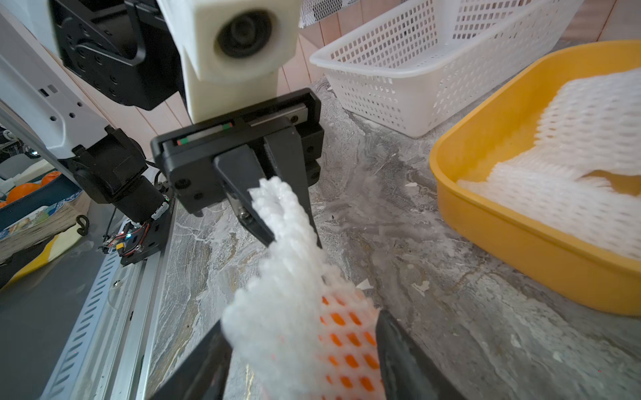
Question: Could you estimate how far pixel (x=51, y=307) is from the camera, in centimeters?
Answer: 34.0 centimeters

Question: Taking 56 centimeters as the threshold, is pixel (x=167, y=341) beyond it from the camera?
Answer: no

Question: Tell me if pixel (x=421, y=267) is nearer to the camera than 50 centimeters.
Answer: yes

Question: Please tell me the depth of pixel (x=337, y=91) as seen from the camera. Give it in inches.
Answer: 16.2 inches

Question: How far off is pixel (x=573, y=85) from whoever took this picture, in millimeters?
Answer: 171 millimeters

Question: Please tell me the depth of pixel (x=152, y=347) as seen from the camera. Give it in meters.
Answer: 0.237 meters

